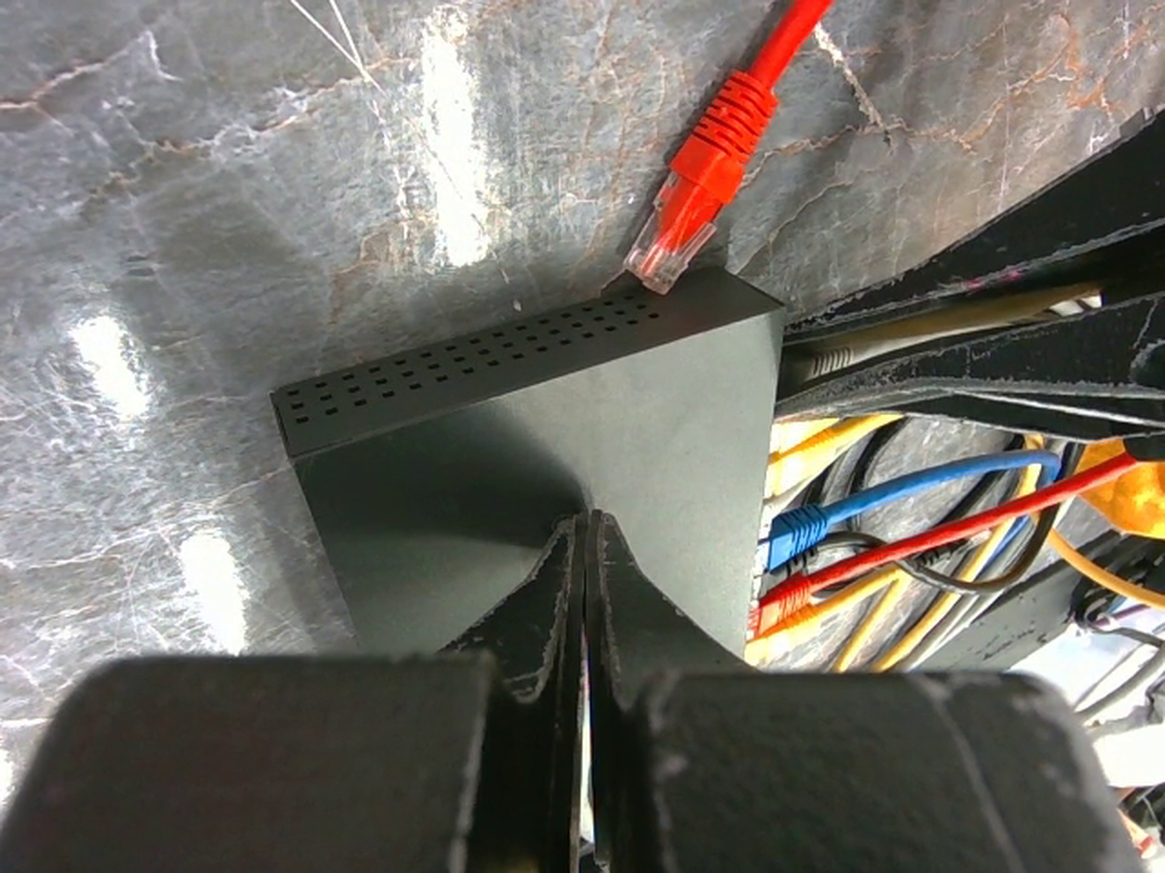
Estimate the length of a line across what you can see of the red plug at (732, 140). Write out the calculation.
Actual size ≈ 1.2 cm
Endpoints: (698, 124), (753, 151)
Apparent size = sqrt((753 - 698)^2 + (151 - 124)^2) = 61 px
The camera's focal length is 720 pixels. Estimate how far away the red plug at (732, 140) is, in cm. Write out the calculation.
Distance from the camera = focal length * actual size / apparent size = 720 * 1.2 / 61 = 14.2 cm
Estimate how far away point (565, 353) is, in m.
0.135
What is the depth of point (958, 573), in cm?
35.3
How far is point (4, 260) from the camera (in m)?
0.100
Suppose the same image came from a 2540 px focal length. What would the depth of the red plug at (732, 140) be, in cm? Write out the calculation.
Distance from the camera = focal length * actual size / apparent size = 2540 * 1.2 / 61 = 50.0 cm
